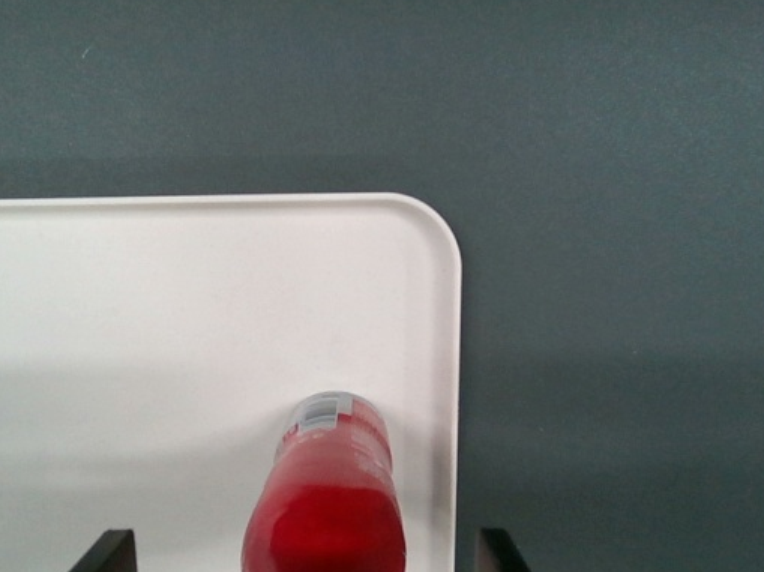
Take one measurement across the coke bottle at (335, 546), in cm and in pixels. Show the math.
True size ≈ 4.5 cm
Opposite edges: (243, 546), (406, 546)
Size in the image = 406 − 243 = 163 px
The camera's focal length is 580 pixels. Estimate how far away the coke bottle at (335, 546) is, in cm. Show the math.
Distance from the camera = focal length × true size / size in the image = 580 × 4.5 / 163 = 16.0 cm
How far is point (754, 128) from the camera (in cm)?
26.5
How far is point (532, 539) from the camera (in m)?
0.300
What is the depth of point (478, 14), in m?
0.257
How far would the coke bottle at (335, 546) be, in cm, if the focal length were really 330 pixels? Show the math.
Distance from the camera = focal length × true size / size in the image = 330 × 4.5 / 163 = 9.1 cm
